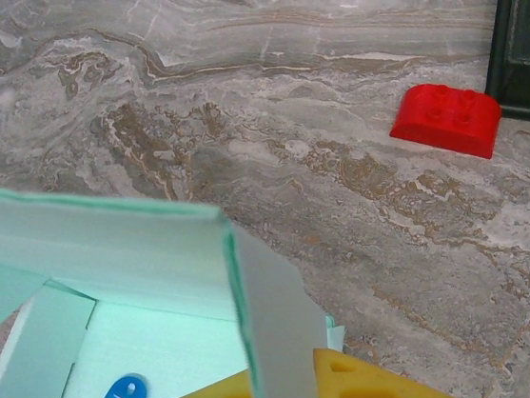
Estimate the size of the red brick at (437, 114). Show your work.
Real size ≈ 6.0 cm
Edge pixels: (400, 106), (497, 129)
Apparent size = √((497 - 400)² + (129 - 106)²) = 100 px
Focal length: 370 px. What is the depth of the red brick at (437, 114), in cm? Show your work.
Distance from the camera = focal length · real size / apparent size = 370 · 6.0 / 100 = 22.2 cm
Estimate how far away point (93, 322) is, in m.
0.215
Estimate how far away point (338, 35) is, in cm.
28.2
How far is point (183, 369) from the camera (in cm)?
20.0
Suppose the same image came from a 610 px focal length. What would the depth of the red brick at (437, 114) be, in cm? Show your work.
Distance from the camera = focal length · real size / apparent size = 610 · 6.0 / 100 = 36.6 cm
